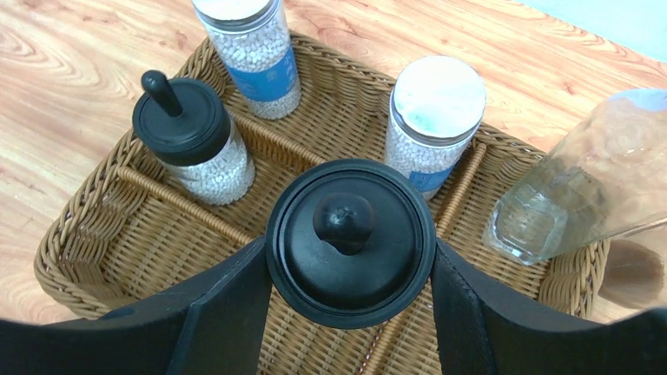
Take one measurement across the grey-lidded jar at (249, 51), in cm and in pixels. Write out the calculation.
Actual size ~ 5.5 cm
Endpoints: (221, 58), (290, 43)
Size in pixels = sqrt((290 - 221)**2 + (58 - 43)**2) = 71 px
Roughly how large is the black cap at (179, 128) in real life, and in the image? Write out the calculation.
Actual size ~ 6.4 cm
Endpoints: (171, 164), (192, 79)
Size in pixels = sqrt((192 - 171)**2 + (164 - 79)**2) = 88 px
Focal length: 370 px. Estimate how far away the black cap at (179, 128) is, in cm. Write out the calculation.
Distance = focal length * actual size / size in pixels = 370 * 6.4 / 88 = 26.9 cm
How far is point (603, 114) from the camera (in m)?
0.187
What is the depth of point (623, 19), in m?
0.412
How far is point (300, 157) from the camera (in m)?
0.321
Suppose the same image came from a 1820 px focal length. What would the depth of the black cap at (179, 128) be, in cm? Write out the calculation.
Distance = focal length * actual size / size in pixels = 1820 * 6.4 / 88 = 132.4 cm
